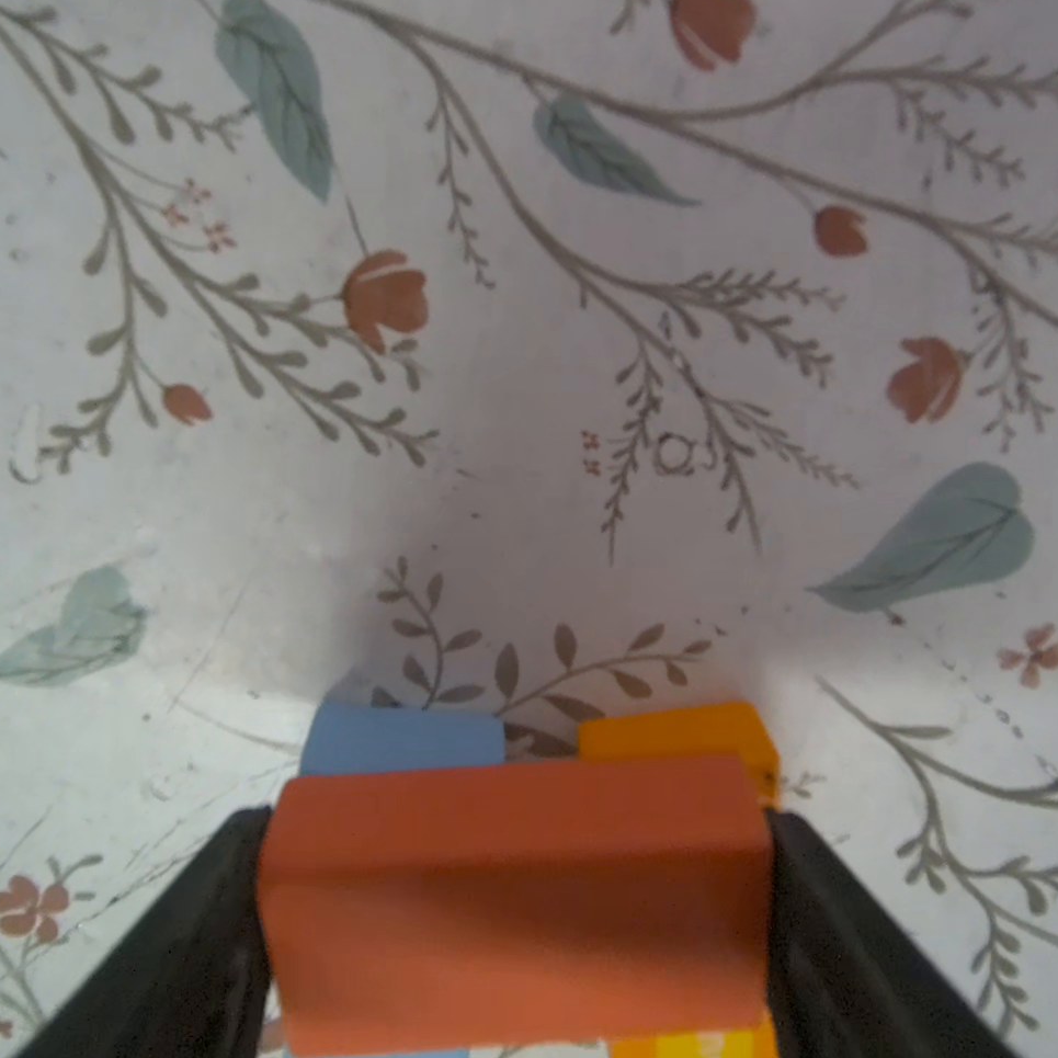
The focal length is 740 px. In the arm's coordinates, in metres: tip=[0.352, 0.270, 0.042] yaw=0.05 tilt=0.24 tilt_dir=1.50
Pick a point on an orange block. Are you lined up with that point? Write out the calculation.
Orange block: at (515, 903)
Spot straight below the gripper: (511, 856)
Gap right in the picture ≈ 0.000 m
Gap up in the picture ≈ 0.002 m
Picture right, in the arm's axes = (cos(yaw), sin(yaw)) = (cos(0.05), sin(0.05)) = (0.999, 0.050)
Picture up, in the arm's axes = (-sin(yaw), cos(yaw)) = (-0.050, 0.999)
Move = gap right × picture right + gap up × picture up = 0.000 × (0.999, 0.050) + 0.002 × (-0.050, 0.999) = (0.000, 0.002) m
Goal = tip + move = (0.352, 0.270) + (0.000, 0.002) = (0.352, 0.272) m
Distance to move = √(0.000² + 0.002²) = 0.002 m
Lined up (within 0.02 m)? 0.002 < 0.02, so yes
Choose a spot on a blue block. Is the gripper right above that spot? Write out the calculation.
Blue block: at (362, 739)
Spot straight below the gripper: (511, 856)
Gap right in the picture ≈ -0.021 m
Gap up in the picture ≈ 0.006 m
Picture right, in the arm's axes = (cos(yaw), sin(yaw)) = (cos(0.05), sin(0.05)) = (0.999, 0.050)
Picture up, in the arm's axes = (-sin(yaw), cos(yaw)) = (-0.050, 0.999)
Move = gap right × picture right + gap up × picture up = -0.021 × (0.999, 0.050) + 0.006 × (-0.050, 0.999) = (-0.021, 0.005) m
Goal = tip + move = (0.352, 0.270) + (-0.021, 0.005) = (0.331, 0.275) m
Distance to move = √((-0.021)² + 0.005²) = 0.022 m
Lined up (within 0.02 m)? 0.022 ≥ 0.02, so no
